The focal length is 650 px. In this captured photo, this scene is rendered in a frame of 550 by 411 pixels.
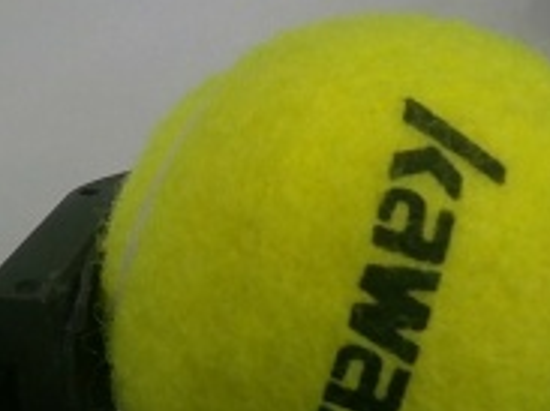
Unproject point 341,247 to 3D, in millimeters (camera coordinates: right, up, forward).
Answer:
(4, -3, 43)

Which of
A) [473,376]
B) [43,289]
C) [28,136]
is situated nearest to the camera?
[473,376]

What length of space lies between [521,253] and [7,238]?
0.149 m

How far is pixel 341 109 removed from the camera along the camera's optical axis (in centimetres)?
4.7

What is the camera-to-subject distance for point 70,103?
18.6 cm

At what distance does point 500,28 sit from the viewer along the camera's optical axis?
0.756 feet

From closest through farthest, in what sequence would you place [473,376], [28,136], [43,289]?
[473,376] → [43,289] → [28,136]

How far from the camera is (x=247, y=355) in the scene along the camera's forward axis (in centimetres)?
4.5

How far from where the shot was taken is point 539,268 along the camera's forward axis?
0.144 ft

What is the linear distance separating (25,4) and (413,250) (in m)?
0.188

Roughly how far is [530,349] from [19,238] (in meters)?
0.148

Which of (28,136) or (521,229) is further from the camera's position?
(28,136)

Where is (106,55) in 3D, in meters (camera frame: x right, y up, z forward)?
(-0.050, 0.045, 0.196)

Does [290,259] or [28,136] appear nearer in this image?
[290,259]

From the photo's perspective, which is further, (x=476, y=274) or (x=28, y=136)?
(x=28, y=136)

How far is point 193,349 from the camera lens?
4.7cm

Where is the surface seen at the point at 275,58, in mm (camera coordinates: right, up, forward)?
(0, 12, 54)

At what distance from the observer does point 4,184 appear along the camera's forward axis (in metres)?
0.173

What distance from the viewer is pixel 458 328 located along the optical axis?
0.042 m

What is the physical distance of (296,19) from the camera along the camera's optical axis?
0.215 meters

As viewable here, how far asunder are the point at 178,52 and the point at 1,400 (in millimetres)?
146

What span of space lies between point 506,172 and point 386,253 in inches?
0.42
